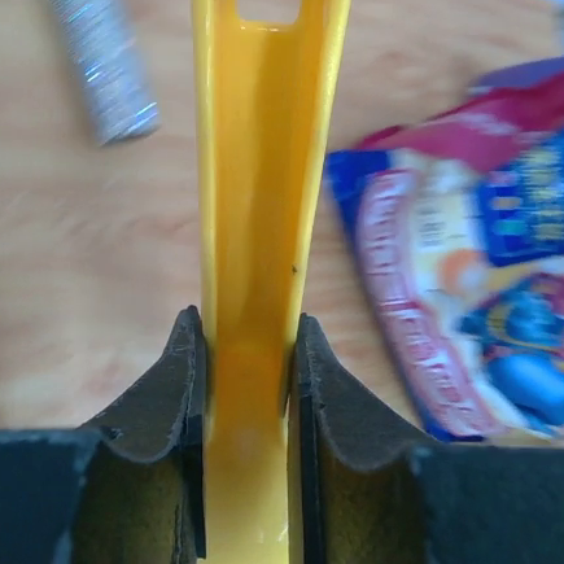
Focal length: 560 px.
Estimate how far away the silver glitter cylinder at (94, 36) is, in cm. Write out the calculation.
Actual size ≈ 4.4 cm
Opposite edges: (67, 46), (130, 25)
Apparent size = √((130 - 67)² + (46 - 25)²) = 66 px
Distance from the camera = focal length × actual size / apparent size = 560 × 4.4 / 66 = 37.3 cm
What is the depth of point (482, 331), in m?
0.413
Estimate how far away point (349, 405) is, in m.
0.087
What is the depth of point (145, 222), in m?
0.408
